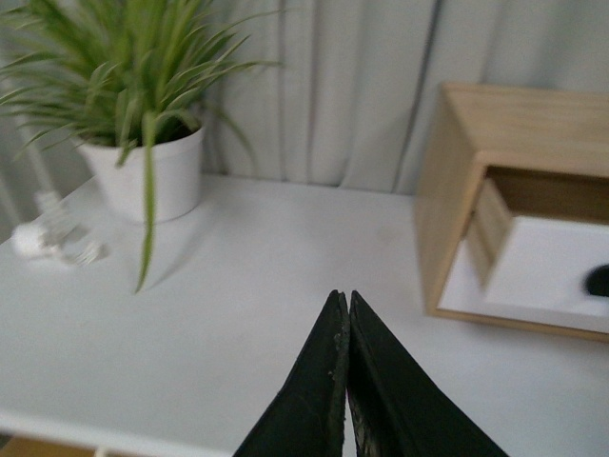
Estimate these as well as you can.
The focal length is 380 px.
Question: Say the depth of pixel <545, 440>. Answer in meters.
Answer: 0.337 m

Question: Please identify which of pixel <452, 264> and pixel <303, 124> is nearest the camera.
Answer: pixel <452, 264>

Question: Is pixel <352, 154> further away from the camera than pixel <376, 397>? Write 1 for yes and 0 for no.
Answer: 1

